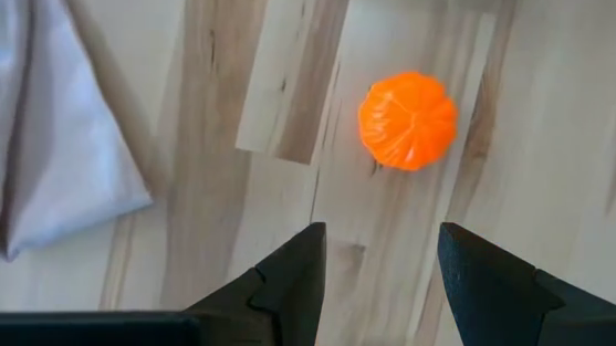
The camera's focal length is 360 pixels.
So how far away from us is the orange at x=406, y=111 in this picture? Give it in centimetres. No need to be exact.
18 cm

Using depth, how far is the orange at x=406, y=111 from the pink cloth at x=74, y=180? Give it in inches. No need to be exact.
7 in

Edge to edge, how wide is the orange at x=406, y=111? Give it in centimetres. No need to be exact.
5 cm

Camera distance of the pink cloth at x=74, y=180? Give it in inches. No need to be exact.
8 in

